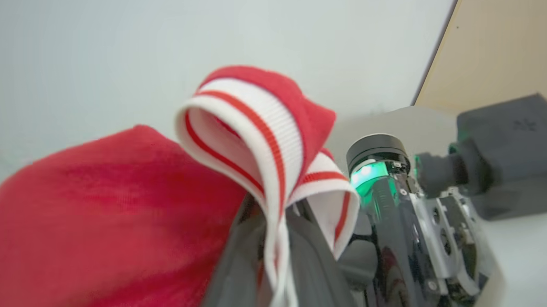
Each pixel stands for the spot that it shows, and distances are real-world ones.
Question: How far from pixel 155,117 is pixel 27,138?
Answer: 0.214 metres

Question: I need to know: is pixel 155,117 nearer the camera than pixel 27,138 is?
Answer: no

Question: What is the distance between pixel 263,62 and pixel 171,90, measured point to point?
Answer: 0.259 metres

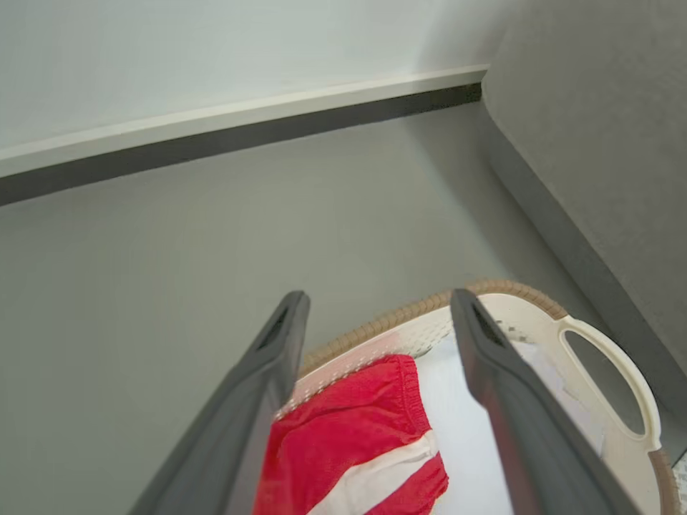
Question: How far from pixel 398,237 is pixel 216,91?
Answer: 0.280 metres

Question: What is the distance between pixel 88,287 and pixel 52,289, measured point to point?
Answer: 0.034 metres

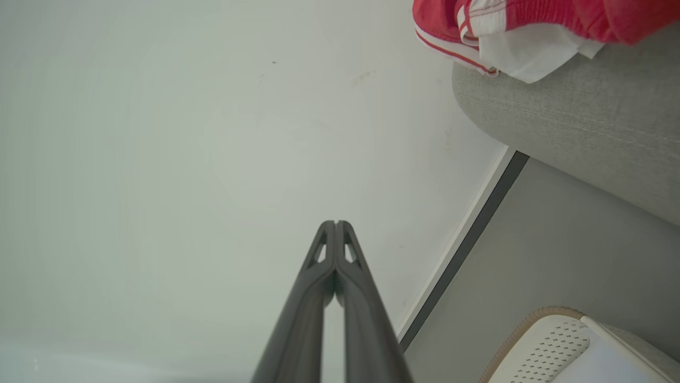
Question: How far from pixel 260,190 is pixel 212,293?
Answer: 0.351 metres

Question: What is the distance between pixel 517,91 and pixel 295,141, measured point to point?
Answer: 0.394 metres

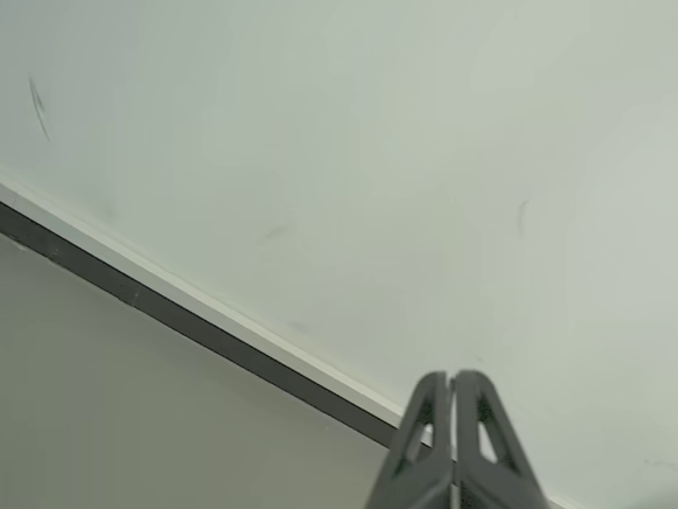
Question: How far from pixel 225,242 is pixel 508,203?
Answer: 0.315 metres

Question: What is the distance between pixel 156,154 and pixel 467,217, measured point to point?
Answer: 0.330 metres

